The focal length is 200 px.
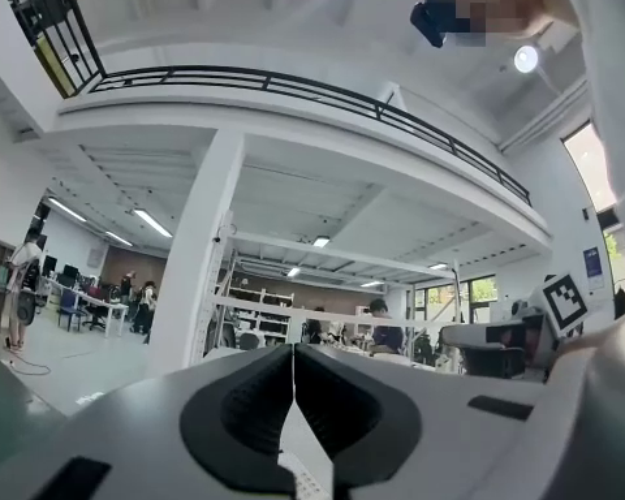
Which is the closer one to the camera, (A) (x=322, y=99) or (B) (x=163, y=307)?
(B) (x=163, y=307)

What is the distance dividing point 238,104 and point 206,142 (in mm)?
417

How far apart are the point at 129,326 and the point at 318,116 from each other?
20.312ft

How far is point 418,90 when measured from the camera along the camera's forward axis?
9.249ft

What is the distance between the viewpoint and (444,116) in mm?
3162

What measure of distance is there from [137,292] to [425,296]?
7948 mm

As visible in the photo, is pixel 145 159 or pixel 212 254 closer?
pixel 212 254

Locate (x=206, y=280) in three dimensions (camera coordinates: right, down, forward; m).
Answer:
(-0.620, 0.182, 1.047)

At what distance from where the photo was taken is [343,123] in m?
1.476

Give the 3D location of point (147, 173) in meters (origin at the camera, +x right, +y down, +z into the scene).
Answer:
(-2.270, -1.084, 2.092)

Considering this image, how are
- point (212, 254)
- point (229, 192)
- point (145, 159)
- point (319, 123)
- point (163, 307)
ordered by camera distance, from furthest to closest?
1. point (145, 159)
2. point (319, 123)
3. point (229, 192)
4. point (212, 254)
5. point (163, 307)

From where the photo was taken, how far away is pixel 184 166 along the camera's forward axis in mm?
1997

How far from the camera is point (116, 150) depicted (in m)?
1.585

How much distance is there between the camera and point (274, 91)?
1.794 m

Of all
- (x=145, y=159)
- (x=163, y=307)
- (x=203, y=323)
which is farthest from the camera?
(x=145, y=159)

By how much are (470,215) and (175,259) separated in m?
2.885

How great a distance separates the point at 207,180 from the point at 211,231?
36.1cm

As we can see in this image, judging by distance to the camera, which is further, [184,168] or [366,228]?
[366,228]

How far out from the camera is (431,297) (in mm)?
5096

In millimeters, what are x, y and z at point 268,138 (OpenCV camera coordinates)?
(-319, -857, 1363)

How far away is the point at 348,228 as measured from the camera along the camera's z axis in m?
2.893

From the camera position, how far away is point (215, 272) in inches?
42.65

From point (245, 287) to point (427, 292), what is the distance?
5.153 metres
